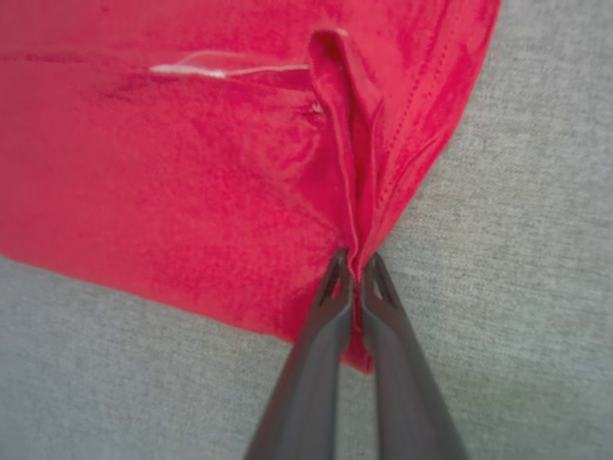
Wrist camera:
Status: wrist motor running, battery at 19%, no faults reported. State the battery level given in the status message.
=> 19%
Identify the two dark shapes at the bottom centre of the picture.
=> They are the fingers of the gripper.
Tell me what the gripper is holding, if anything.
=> A fold of red fabric
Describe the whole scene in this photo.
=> A piece of red fabric with stitched seams lies on a plain grey surface. Two dark gripper fingers reach in from the bottom and pinch the fabric near its edge, bunching it into a fold. A short white strip shows along a crease near the top.
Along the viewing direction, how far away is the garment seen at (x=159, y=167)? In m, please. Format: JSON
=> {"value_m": 0.116}
